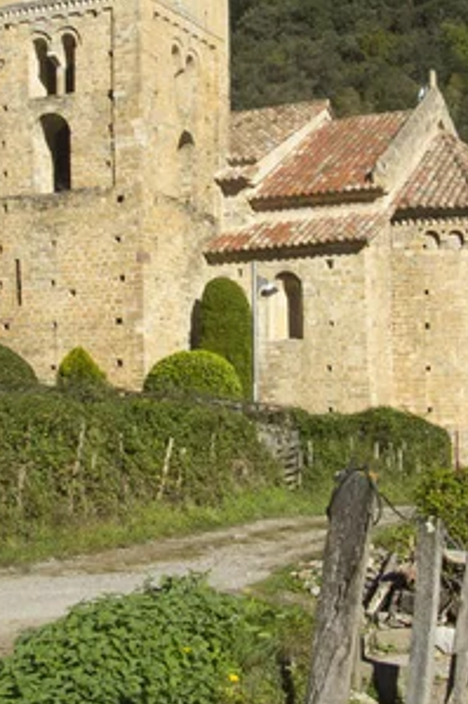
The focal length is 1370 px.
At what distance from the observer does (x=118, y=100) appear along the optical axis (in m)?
29.8

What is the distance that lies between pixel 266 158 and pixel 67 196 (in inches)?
201

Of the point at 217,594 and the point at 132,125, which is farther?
the point at 132,125

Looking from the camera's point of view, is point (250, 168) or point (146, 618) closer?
point (146, 618)

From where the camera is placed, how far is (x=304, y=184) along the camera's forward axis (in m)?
31.4

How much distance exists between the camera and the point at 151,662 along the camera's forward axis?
9099 millimetres

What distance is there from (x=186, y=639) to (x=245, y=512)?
1201 cm

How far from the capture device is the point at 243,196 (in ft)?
105

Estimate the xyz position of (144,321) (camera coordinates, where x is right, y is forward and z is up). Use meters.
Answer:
(-1.90, 29.09, 0.66)

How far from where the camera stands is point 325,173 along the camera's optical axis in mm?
31437

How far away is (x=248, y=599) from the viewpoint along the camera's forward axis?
38.3 ft

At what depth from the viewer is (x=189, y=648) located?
9.52 m

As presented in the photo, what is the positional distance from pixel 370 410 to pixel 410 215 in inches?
205

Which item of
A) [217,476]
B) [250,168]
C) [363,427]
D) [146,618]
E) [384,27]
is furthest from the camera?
[384,27]

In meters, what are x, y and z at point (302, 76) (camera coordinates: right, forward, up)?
(3.53, 69.84, 14.25)

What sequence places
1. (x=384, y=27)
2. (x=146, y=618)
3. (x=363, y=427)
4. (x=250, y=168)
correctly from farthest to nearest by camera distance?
(x=384, y=27) > (x=250, y=168) > (x=363, y=427) > (x=146, y=618)

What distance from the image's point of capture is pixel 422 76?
70.2m

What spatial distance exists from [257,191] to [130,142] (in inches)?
152

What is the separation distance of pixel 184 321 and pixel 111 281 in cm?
201

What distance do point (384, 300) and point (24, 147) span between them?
29.2ft

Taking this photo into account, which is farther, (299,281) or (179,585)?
(299,281)

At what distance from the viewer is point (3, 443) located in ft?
57.1

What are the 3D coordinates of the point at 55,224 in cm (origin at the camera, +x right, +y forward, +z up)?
(-397, 3030, 282)
